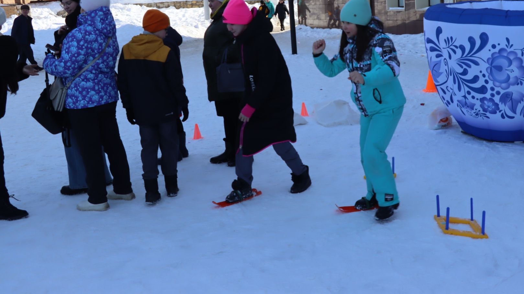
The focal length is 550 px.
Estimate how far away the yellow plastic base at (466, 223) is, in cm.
346.1
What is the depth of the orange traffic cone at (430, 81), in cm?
805.5
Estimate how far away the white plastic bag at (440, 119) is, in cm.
598.8
